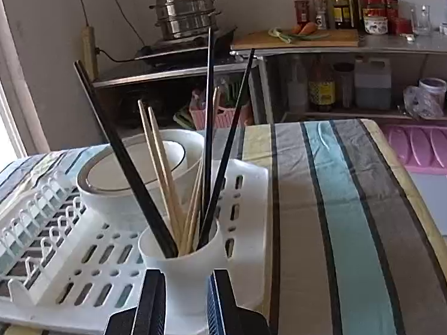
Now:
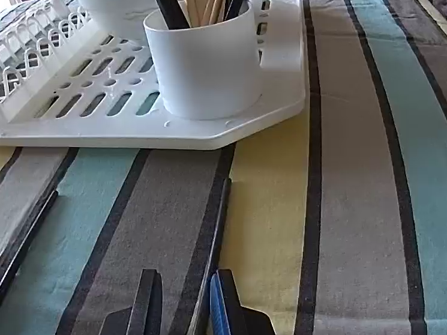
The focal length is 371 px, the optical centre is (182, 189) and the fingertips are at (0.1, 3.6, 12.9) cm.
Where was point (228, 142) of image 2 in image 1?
out of view
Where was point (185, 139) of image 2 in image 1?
out of view
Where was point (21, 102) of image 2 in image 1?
[43, 287]
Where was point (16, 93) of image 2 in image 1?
[38, 279]
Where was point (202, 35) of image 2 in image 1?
[184, 262]
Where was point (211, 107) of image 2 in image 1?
[194, 304]
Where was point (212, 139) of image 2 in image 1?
out of view
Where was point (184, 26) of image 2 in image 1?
[170, 250]
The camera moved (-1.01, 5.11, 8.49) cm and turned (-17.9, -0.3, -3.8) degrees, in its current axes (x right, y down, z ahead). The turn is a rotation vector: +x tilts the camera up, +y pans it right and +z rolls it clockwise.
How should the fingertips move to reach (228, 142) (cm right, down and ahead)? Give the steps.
In image 1: out of view, so can't triangulate
Estimated depth ≈ 20.2 cm
Right of the camera = (x − centre x) × depth ÷ focal length = (228 − 182) × 20.2 ÷ 371 = 2.5 cm
Down from the camera = (y − centre y) × depth ÷ focal length = (142 − 189) × 20.2 ÷ 371 = -2.6 cm
Offset = (right, down, depth) − fingertips = (2.5, -2.6, 20.2) − (0.1, 3.6, 12.9) = (2.4, -6.2, 7.3) cm
Between the fingers? no
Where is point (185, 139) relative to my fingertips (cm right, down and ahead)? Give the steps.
In image 1: out of view, so can't triangulate
Estimated depth ≈ 20.4 cm
Right of the camera = (x − centre x) × depth ÷ focal length = (185 − 182) × 20.4 ÷ 371 = 0.2 cm
Down from the camera = (y − centre y) × depth ÷ focal length = (139 − 189) × 20.4 ÷ 371 = -2.7 cm
Offset = (right, down, depth) − fingertips = (0.2, -2.7, 20.4) − (0.1, 3.6, 12.9) = (0.1, -6.3, 7.5) cm
Between the fingers? no
